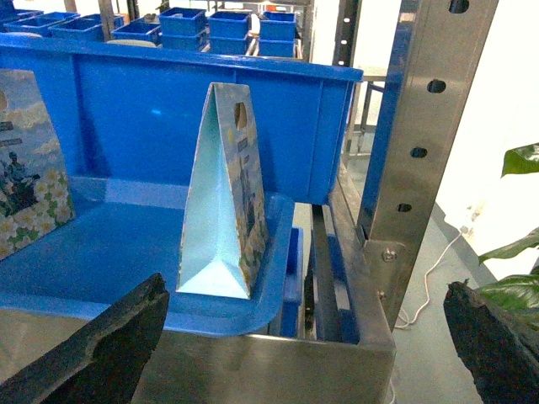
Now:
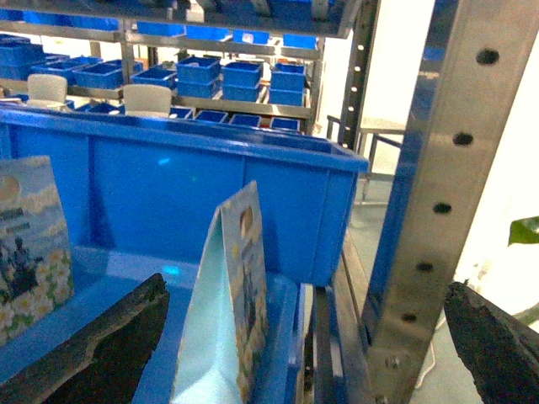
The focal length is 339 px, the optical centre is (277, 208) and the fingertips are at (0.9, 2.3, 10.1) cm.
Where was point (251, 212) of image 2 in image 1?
[245, 111]
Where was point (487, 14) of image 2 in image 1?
out of view
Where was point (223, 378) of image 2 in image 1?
[226, 264]
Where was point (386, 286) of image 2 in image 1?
[380, 185]
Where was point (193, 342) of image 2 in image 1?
[194, 230]
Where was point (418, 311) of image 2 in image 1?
[413, 200]
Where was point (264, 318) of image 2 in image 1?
[262, 225]
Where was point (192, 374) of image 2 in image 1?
[196, 263]
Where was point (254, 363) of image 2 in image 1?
[255, 259]
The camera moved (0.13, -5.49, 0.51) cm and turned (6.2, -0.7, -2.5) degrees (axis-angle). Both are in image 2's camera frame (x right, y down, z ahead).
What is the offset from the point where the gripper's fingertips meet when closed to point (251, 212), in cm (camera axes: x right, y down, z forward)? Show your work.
Same point in image 1: (245, 111)
Lens distortion: small
With the camera's turn undone = (245, 111) rotated by (-6.2, 0.7, 2.5) degrees = (253, 149)
Parallax in y = 149 - 212 = -63 px
Pixels from centre = 149 - 208 = -59 px
Depth = (focal length · move down - pixels from centre · move ahead) / parallax = (339 · (-5.49) - (-59) · 0.51) / (-63) = (-1861.11 - (-30.09)) / (-63) = -1831.02 / (-63) = 29.1 cm
Right of the camera = (x - centre x) · depth / focal length = (251 - 277) · 29.1 / 339 = -2.2 cm
Down from the camera = (y - centre y) · depth / focal length = (212 - 208) · 29.1 / 339 = 0.3 cm
Offset = (right, down, depth) - fingertips = (-2.2, 0.3, 29.1) - (0.9, 2.3, 10.1) = (-3.1, -2.0, 19.0) cm
Between the fingers? no
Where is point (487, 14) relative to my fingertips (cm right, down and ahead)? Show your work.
Same point in image 1: out of view, so can't triangulate
Estimated depth ≈ 19.1 cm
Right of the camera = (x - centre x) · depth / focal length = (487 - 277) · 19.1 / 339 = 11.8 cm
Down from the camera = (y - centre y) · depth / focal length = (14 - 208) · 19.1 / 339 = -10.9 cm
Offset = (right, down, depth) - fingertips = (11.8, -10.9, 19.1) - (0.9, 2.3, 10.1) = (10.9, -13.2, 9.0) cm
Between the fingers? no
